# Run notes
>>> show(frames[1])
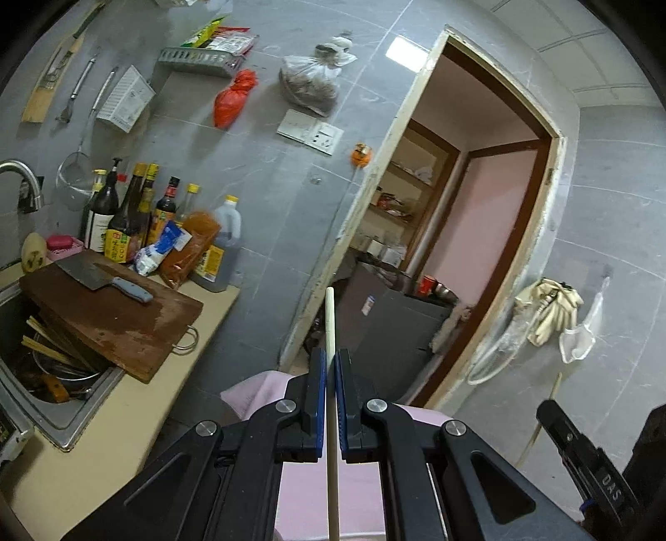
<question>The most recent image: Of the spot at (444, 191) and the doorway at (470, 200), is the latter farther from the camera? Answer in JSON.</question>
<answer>{"result": false}</answer>
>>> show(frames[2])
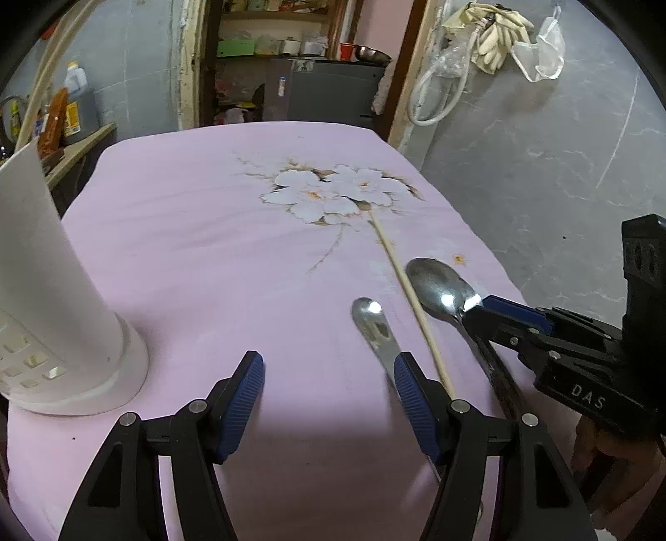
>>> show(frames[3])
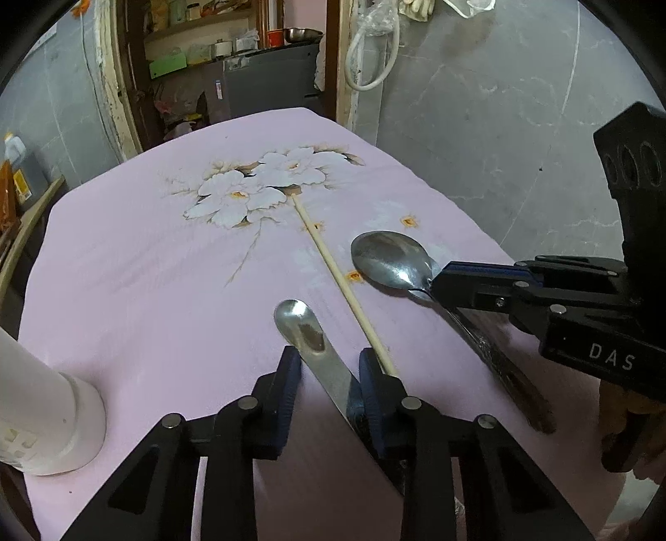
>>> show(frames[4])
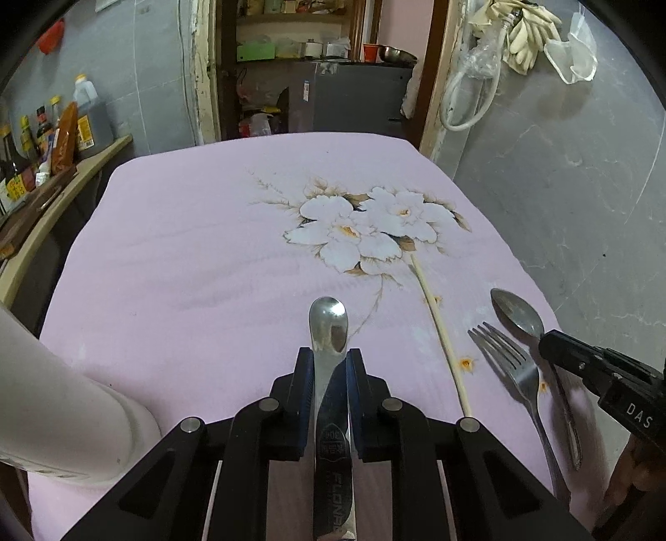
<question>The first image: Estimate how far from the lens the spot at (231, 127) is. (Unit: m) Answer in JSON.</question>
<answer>{"result_m": 0.578}</answer>
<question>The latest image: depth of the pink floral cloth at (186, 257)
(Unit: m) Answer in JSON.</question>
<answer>{"result_m": 0.177}</answer>
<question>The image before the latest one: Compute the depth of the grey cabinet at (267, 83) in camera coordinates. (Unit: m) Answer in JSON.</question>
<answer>{"result_m": 0.790}</answer>
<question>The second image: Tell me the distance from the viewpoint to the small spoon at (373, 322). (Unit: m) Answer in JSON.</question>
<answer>{"result_m": 0.155}</answer>
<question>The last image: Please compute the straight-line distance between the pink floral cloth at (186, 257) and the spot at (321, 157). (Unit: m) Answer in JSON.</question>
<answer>{"result_m": 0.212}</answer>
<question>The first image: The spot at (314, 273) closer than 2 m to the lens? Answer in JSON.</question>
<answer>{"result": true}</answer>
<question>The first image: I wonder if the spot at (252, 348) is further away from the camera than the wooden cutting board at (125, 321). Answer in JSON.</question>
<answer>{"result": true}</answer>
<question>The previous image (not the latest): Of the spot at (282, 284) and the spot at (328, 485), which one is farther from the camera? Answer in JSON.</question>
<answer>{"result": "spot at (282, 284)"}</answer>
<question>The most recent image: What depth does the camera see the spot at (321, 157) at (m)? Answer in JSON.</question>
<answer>{"result_m": 0.296}</answer>
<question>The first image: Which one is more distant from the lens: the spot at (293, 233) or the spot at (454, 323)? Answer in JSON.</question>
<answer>{"result": "spot at (454, 323)"}</answer>
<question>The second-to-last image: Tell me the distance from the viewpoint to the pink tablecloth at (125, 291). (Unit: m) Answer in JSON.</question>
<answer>{"result_m": 0.145}</answer>
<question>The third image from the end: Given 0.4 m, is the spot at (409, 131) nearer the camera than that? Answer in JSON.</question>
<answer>{"result": false}</answer>
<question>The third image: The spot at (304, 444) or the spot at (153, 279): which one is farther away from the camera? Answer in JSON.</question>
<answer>{"result": "spot at (153, 279)"}</answer>
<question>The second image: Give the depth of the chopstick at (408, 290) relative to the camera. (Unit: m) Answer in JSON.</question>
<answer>{"result_m": 0.174}</answer>
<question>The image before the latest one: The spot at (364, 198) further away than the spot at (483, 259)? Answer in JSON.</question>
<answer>{"result": true}</answer>
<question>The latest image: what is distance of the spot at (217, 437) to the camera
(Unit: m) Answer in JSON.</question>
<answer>{"result_m": 0.065}</answer>
